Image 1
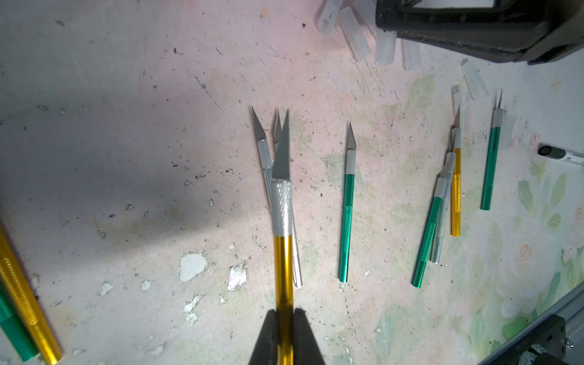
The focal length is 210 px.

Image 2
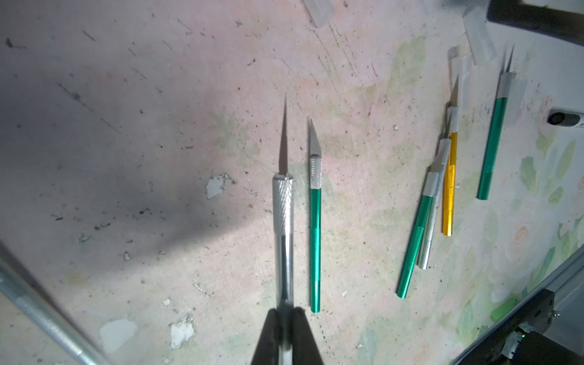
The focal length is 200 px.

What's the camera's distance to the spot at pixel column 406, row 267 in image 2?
191 millimeters
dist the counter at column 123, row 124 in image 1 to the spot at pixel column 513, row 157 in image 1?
416 millimeters
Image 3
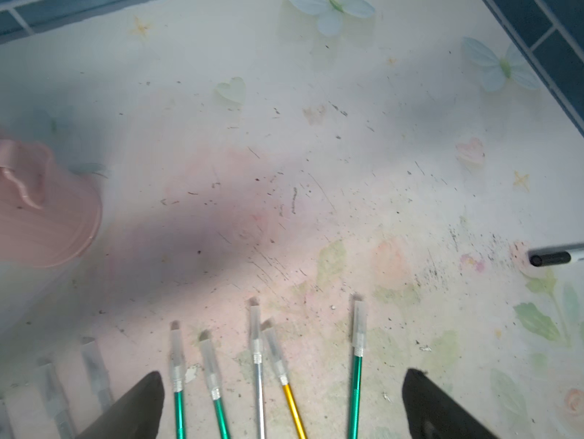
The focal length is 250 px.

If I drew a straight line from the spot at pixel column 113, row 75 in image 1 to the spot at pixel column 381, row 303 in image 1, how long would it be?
284 millimeters
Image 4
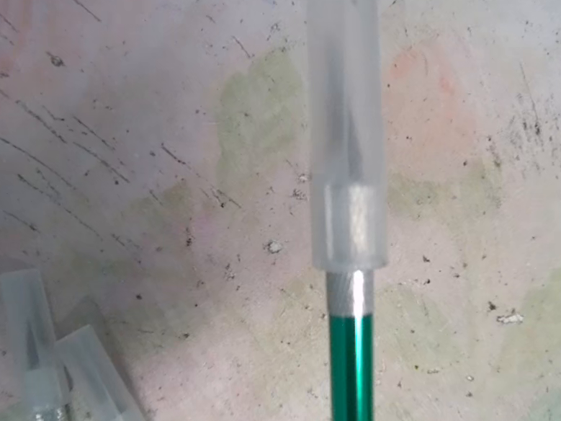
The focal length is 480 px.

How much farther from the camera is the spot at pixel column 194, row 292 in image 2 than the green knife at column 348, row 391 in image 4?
50 millimeters
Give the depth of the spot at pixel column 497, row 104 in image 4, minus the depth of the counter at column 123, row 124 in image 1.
50 millimeters
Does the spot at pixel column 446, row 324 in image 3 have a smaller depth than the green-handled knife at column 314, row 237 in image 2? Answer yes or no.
no
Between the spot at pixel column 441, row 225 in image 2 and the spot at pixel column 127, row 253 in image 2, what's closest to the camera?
the spot at pixel column 127, row 253 in image 2
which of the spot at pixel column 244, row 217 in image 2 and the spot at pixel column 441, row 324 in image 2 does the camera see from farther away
the spot at pixel column 441, row 324 in image 2
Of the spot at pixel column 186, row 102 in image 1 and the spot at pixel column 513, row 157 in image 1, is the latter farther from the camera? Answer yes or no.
yes
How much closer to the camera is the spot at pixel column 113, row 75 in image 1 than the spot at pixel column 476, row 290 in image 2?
118 millimeters
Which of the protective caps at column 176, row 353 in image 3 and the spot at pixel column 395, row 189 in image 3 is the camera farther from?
the spot at pixel column 395, row 189 in image 3
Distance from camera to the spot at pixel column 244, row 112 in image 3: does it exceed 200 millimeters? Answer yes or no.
yes
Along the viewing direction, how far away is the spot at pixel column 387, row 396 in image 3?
224 millimeters
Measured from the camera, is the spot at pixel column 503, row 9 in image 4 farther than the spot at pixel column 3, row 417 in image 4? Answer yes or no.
yes
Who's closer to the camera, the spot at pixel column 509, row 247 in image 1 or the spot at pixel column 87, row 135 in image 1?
the spot at pixel column 87, row 135 in image 1
